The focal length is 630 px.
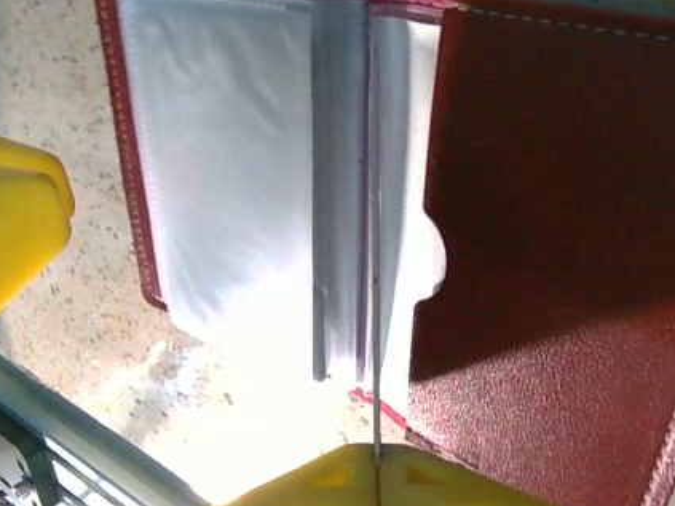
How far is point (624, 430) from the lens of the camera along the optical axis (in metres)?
0.114

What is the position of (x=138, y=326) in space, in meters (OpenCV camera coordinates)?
(-0.073, 0.027, 0.233)

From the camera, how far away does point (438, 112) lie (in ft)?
0.372

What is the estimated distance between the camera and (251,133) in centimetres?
13.7

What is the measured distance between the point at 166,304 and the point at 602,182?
0.447 feet

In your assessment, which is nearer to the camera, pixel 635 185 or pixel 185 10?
pixel 635 185

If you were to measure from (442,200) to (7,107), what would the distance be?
7.00 inches

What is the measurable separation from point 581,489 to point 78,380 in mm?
233

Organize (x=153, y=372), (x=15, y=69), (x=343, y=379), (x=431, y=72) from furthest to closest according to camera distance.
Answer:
(x=153, y=372) → (x=15, y=69) → (x=343, y=379) → (x=431, y=72)

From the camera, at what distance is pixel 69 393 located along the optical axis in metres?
0.302

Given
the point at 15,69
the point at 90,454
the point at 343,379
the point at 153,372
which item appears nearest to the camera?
the point at 343,379

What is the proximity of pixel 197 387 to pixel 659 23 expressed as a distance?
18.7cm

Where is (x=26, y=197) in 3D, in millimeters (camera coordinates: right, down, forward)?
(-58, -10, 119)

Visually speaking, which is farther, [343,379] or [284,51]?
[343,379]

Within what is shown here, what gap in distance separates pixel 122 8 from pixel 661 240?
0.128 metres

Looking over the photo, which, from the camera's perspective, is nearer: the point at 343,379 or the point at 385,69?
the point at 385,69

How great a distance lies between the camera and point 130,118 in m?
0.172

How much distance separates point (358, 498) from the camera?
73 mm

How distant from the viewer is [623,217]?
9.9 cm

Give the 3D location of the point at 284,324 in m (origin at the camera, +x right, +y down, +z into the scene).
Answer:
(-0.013, 0.018, 0.159)

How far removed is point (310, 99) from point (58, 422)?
28.2cm

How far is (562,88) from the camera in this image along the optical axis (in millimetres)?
98

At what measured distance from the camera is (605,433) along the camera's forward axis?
0.117 m
